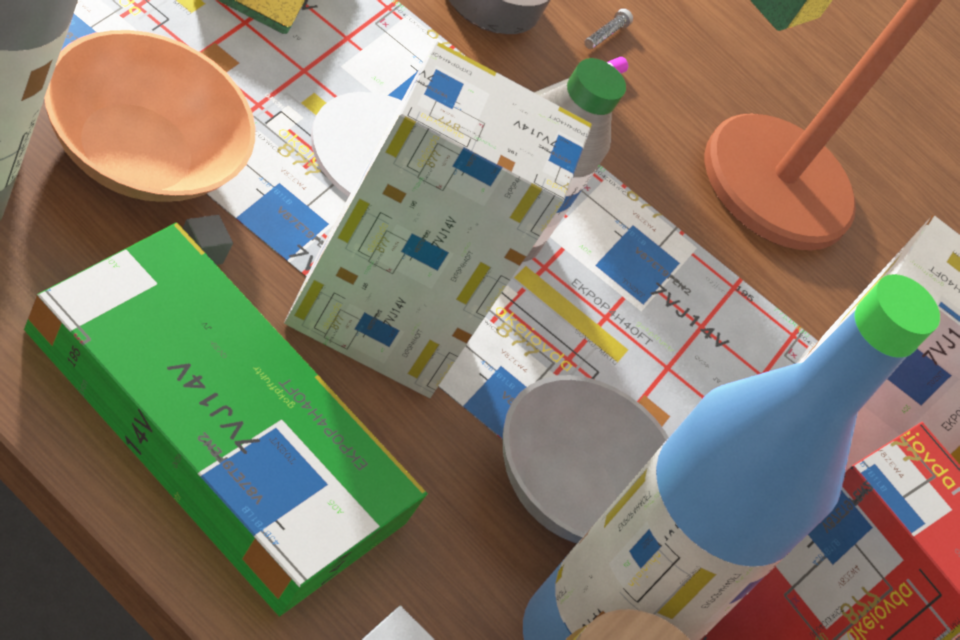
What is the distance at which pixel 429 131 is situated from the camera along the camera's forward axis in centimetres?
93.3

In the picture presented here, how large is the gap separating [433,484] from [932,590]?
0.27 metres

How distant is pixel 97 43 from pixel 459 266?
25.3cm

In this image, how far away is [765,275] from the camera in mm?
1237

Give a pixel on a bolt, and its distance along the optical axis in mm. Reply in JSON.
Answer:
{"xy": [610, 28], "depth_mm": 1307}

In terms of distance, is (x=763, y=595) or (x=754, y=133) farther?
(x=754, y=133)

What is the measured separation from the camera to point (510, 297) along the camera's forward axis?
3.722 ft

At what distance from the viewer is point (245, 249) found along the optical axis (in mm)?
1076

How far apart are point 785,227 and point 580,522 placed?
297 mm

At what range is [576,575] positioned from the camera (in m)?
0.95

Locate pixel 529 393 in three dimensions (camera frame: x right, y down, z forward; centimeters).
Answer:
(2.7, 4.0, 105.1)

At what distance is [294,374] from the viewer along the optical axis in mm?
997

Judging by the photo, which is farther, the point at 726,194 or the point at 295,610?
the point at 726,194

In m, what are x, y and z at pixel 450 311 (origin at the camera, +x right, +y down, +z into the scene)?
(-0.015, -0.004, 1.013)

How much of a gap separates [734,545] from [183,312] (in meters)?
0.31

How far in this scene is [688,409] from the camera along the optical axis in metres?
1.14

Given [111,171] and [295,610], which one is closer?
[295,610]

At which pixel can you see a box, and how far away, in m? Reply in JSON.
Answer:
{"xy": [224, 415], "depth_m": 0.964}

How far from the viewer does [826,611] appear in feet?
3.15
